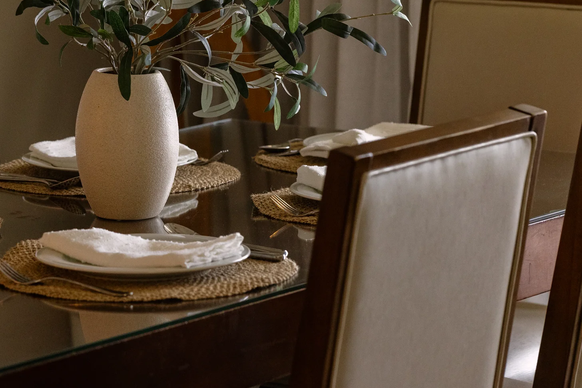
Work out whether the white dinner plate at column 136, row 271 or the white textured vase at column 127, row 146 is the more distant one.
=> The white textured vase.
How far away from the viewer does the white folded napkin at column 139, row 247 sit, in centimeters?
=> ~217.2 cm.
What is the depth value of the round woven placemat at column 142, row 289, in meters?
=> ~2.083 m.
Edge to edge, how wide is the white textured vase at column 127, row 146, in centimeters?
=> ~14.2 cm.
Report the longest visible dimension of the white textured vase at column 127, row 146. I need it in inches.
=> ~8.3 in.
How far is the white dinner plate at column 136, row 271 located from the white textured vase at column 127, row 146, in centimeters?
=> ~35.0 cm.
